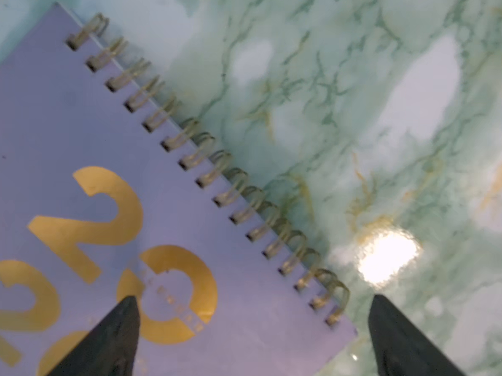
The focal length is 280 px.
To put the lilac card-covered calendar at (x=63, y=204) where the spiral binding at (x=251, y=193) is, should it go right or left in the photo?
right
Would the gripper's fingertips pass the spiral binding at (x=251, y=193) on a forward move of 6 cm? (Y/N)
Y
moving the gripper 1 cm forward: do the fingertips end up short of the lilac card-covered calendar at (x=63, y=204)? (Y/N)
Y
